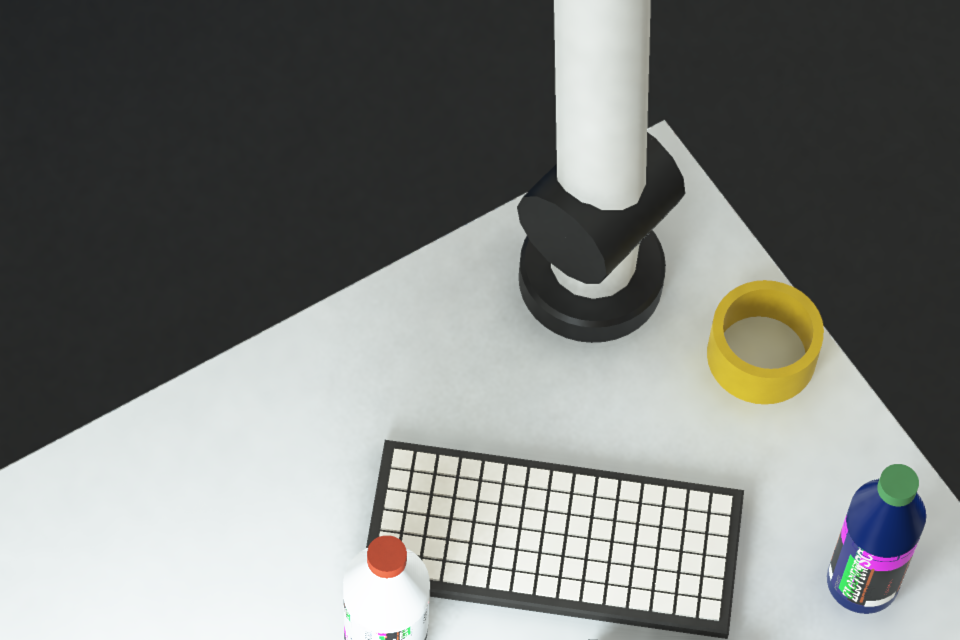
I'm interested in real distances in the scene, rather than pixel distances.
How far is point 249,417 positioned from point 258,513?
8.9 centimetres

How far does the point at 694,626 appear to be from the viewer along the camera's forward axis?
235.4 cm

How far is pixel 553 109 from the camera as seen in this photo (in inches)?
133.36

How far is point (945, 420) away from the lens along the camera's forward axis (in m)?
3.21

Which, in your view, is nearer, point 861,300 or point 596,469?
point 596,469

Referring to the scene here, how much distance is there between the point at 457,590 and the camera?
2.36 metres

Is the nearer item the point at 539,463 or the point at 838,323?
the point at 539,463

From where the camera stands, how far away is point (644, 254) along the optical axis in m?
2.50

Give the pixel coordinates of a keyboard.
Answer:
(563, 537)

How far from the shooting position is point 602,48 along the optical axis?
7.110ft

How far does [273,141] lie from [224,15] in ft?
0.61

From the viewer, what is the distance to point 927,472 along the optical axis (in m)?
2.44

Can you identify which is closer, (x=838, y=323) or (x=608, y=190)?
(x=608, y=190)

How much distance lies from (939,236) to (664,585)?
1.07m

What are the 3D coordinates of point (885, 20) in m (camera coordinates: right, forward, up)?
(0.481, 3.463, 0.355)

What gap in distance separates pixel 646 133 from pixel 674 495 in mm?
310

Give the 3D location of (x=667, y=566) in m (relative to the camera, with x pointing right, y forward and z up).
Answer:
(0.153, 2.375, -0.201)

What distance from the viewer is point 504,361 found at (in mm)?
2480
